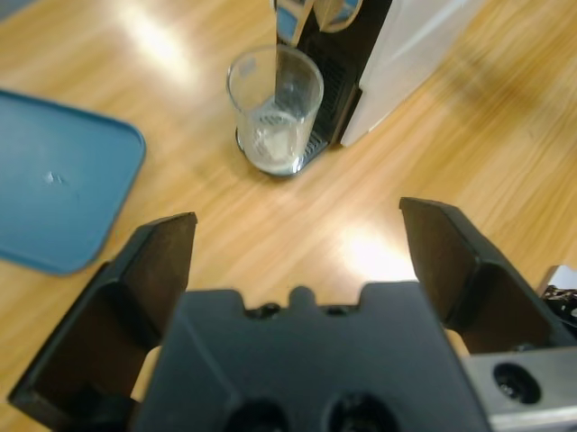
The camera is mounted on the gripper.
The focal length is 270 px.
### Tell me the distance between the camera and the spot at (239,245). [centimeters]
27.5

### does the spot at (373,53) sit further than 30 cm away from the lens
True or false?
false

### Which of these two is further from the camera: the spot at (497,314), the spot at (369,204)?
spot at (369,204)

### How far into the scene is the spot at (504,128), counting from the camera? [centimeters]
34.4

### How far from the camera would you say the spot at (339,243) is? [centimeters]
28.7

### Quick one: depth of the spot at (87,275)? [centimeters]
25.3

